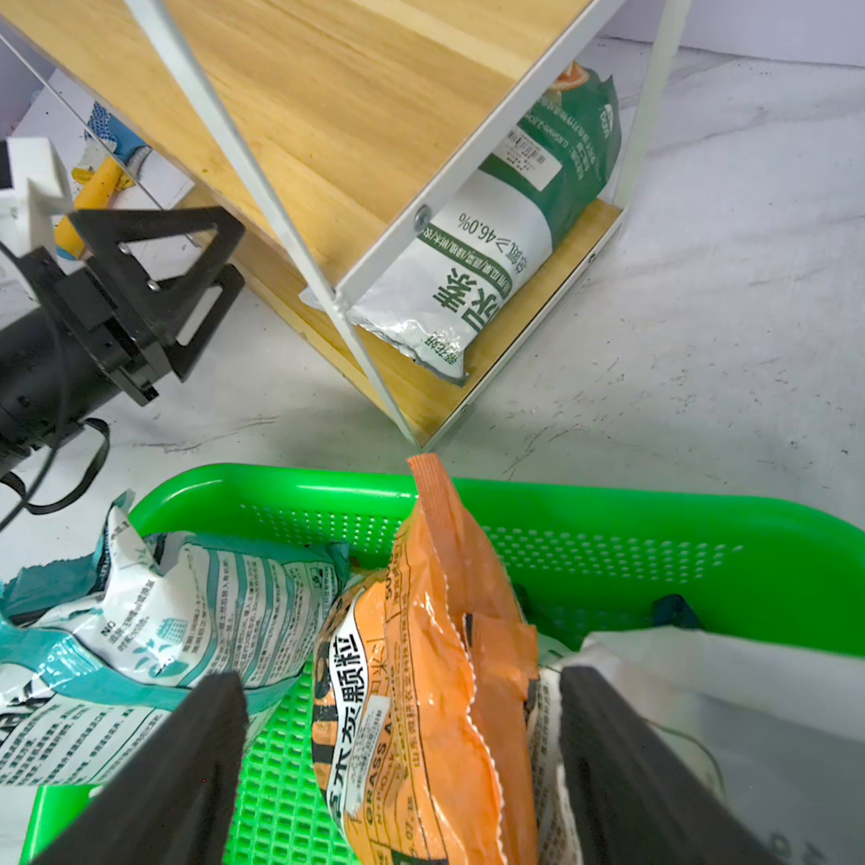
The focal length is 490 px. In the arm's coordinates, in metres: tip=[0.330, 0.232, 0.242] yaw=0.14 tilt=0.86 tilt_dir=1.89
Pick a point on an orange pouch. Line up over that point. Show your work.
Orange pouch: pixel (431, 632)
Where the gripper would land: (440, 669)
Error right in the image: about -0.003 m
Error up in the image: about 0.010 m
Image right, in the arm's axes = (cos(yaw), sin(yaw)) = (cos(0.14), sin(0.14)) = (0.990, 0.140)
Image up, in the arm's axes = (-sin(yaw), cos(yaw)) = (-0.140, 0.990)
Move = error right * image right + error up * image up = -0.003 * (0.990, 0.140) + 0.010 * (-0.140, 0.990) = (-0.004, 0.009) m
Target = tip + move = (0.330, 0.232) + (-0.004, 0.009) = (0.326, 0.241) m
Length of the move = sqrt((-0.004)^2 + 0.009^2) = 0.010 m
Already lined up (within 0.02 m)? 0.010 < 0.02, so yes
